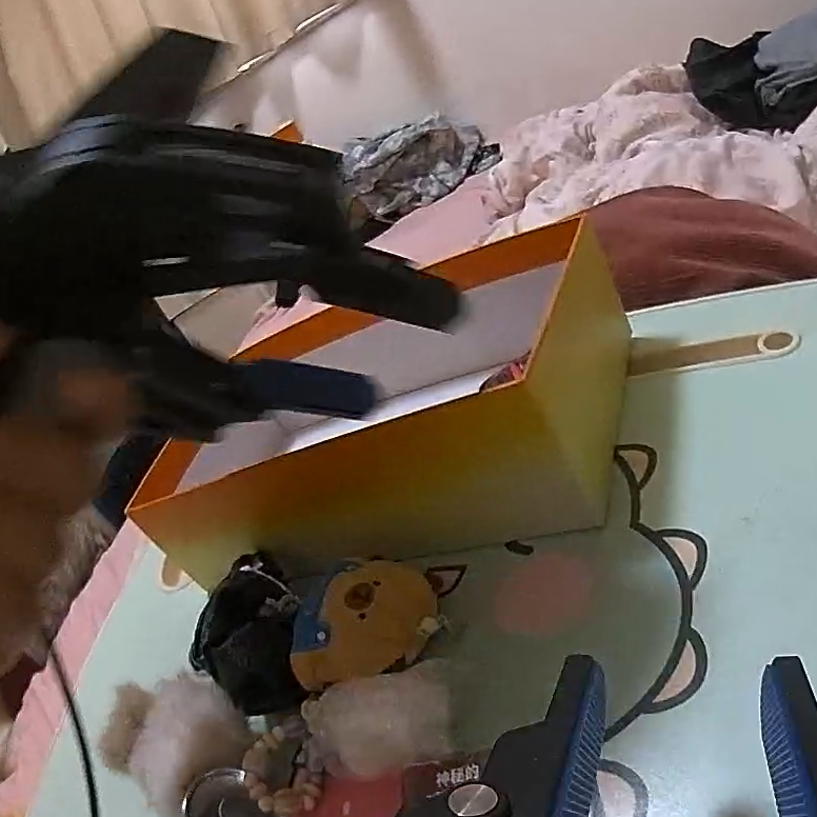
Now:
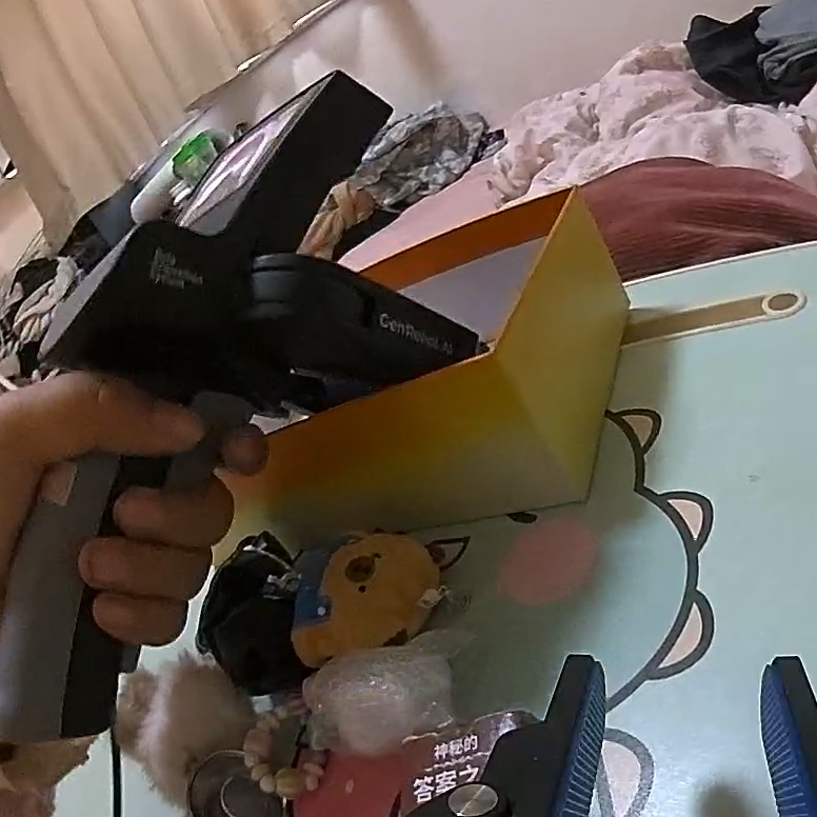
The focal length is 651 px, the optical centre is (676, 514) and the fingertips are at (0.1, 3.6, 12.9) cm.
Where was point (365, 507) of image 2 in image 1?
[359, 535]
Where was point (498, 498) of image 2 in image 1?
[496, 526]
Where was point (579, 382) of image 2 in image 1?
[579, 417]
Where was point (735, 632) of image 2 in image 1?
[728, 668]
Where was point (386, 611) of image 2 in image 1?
[386, 638]
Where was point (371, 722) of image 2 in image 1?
[370, 747]
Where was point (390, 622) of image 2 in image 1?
[388, 650]
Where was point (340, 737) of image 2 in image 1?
[339, 761]
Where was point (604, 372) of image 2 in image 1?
[607, 404]
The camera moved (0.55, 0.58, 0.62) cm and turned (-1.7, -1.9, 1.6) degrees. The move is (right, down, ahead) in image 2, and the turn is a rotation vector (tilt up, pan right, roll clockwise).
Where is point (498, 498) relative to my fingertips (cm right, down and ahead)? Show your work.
In image 1: (496, 526)
Lens distortion: small
Corrected for the turn = (496, 526) rotated by (1.7, 1.9, -1.6) degrees = (519, 511)
Parallax in x = 519 - 498 = 21 px
Pixels from centre = 519 - 676 = -157 px
Depth = (focal length * move right - pixels from centre * move ahead) / parallax = (651 * 0.55 - (-157) * 0.62) / 21 = (358.05 - (-97.34)) / 21 = 455.39 / 21 = 21.7 cm
Right of the camera ≈ -6.1 cm
Down from the camera ≈ -0.5 cm
Offset = (right, down, depth) - fingertips = (-6.1, -0.5, 21.7) - (0.1, 3.6, 12.9) = (-6.2, -4.1, 8.8) cm
Would closing now pinch that exact spot? no
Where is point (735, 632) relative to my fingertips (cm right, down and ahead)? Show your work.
In image 1: (728, 668)
Lens distortion: small
Corrected for the turn = (728, 668) rotated by (1.7, 1.9, -1.6) degrees = (753, 646)
Parallax in x = 753 - 735 = 18 px
Pixels from centre = 753 - 676 = 77 px
Depth = (focal length * move right - pixels from centre * move ahead) / parallax = (651 * 0.55 - 77 * 0.62) / 18 = (358.05 - 47.74) / 18 = 310.31 / 18 = 17.2 cm
Right of the camera = (x - centre x) * depth / focal length = (735 - 676) * 17.2 / 651 = 1.6 cm
Down from the camera = (y - centre y) * depth / focal length = (632 - 514) * 17.2 / 651 = 3.1 cm
Offset = (right, down, depth) - fingertips = (1.6, 3.1, 17.2) - (0.1, 3.6, 12.9) = (1.5, -0.5, 4.3) cm
Would closing now pinch that exact spot? no
